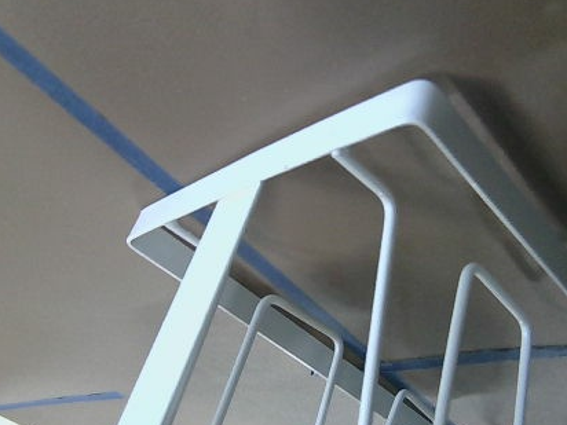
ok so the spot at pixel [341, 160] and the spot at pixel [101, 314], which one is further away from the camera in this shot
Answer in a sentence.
Comparing the spot at pixel [341, 160] with the spot at pixel [101, 314], the object at greater depth is the spot at pixel [101, 314].
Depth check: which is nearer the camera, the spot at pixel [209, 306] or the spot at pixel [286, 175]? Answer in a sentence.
Comparing how far the spot at pixel [209, 306] and the spot at pixel [286, 175] are from the camera, the nearer is the spot at pixel [209, 306].
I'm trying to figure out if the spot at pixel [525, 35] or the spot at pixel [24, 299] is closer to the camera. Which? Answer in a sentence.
Of the spot at pixel [525, 35] and the spot at pixel [24, 299], the one in front from the camera's view is the spot at pixel [525, 35].
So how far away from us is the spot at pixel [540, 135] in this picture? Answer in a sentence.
Looking through the camera, the spot at pixel [540, 135] is about 6 in away.
